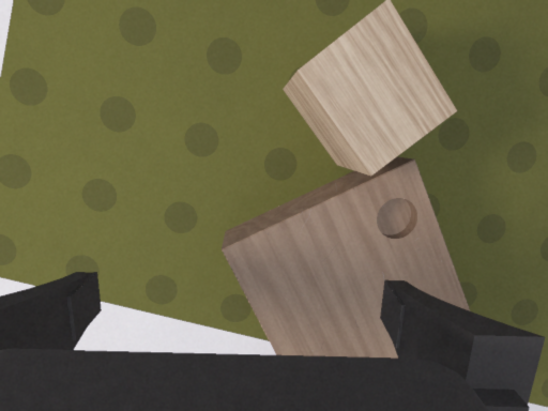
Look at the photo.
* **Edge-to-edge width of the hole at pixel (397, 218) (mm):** 19
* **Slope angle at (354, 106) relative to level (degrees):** 0
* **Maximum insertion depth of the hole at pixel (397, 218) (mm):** 7
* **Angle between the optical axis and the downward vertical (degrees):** 12
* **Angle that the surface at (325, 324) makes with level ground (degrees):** 0
